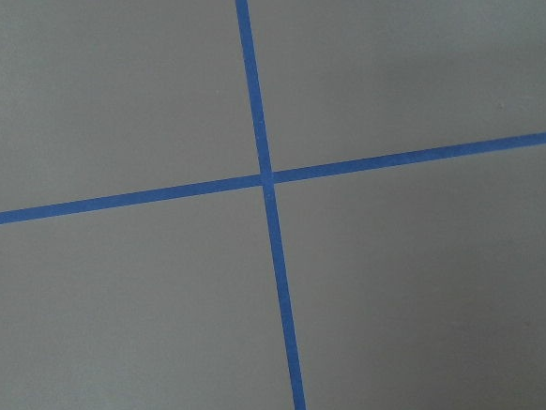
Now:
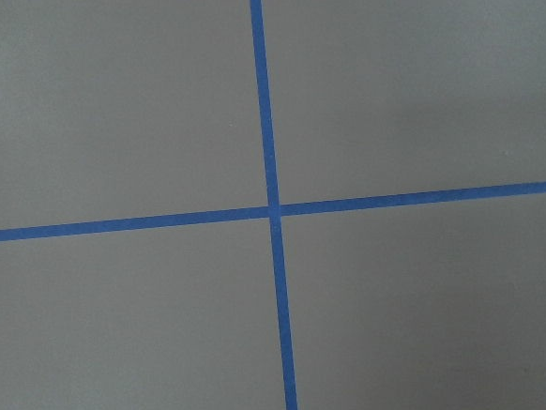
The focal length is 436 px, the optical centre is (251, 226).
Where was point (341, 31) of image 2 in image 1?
out of view
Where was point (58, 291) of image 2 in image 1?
[52, 273]
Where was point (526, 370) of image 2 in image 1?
[528, 324]
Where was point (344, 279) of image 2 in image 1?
[342, 244]
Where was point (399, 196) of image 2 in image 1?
[394, 156]
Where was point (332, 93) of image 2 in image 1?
[320, 52]
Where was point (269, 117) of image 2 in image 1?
[256, 81]
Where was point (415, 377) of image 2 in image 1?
[417, 338]
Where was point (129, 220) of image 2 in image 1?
[119, 196]
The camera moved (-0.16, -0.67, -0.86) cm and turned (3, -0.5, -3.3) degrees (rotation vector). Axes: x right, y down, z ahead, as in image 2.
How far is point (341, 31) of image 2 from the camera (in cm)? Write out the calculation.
Same point in image 1: out of view, so can't triangulate
Depth by eye ≈ 38.7 cm
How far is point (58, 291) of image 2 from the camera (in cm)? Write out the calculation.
Same point in image 1: (52, 273)
Lens distortion: small
Corrected for the turn = (52, 273) rotated by (-3, 0.5, 3.3) degrees = (52, 285)
Parallax in x = 52 - 58 = -6 px, too small to triangulate
Depth by eye ≈ 39.0 cm
